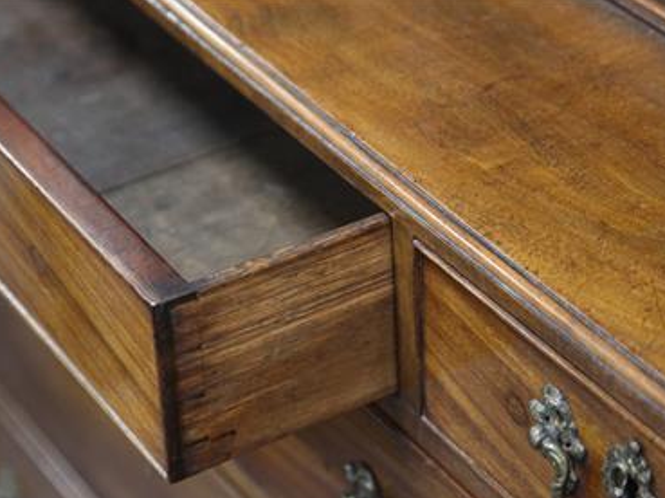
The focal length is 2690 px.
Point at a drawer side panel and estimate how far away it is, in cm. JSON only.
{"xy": [285, 343], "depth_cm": 98.4}
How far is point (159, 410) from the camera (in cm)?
98.2
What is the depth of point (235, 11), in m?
1.06
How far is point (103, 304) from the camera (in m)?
0.99
